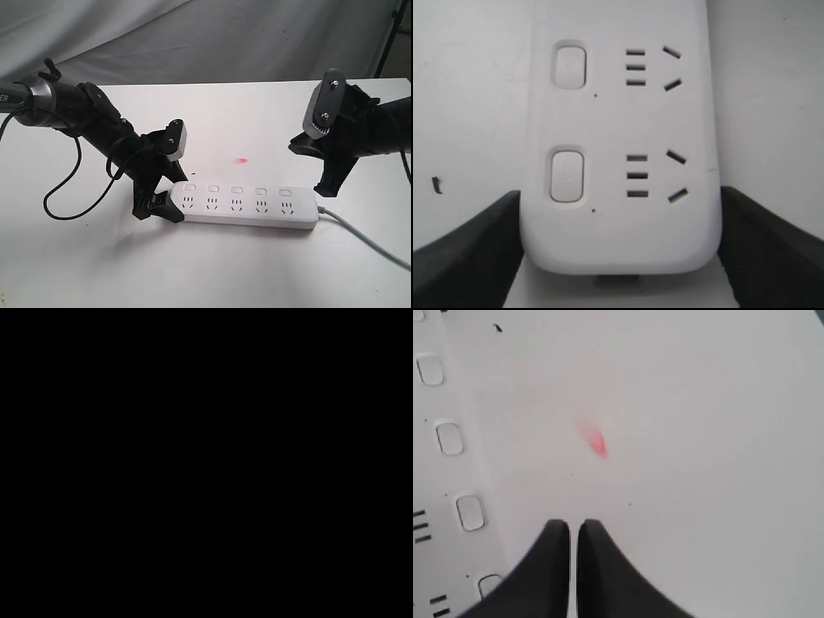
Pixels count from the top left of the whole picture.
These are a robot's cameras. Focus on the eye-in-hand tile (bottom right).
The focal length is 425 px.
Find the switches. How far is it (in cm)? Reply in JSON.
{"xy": [449, 437], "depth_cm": 23.0}
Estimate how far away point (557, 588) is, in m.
0.08
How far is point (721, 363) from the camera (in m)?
0.36
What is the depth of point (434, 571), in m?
0.20
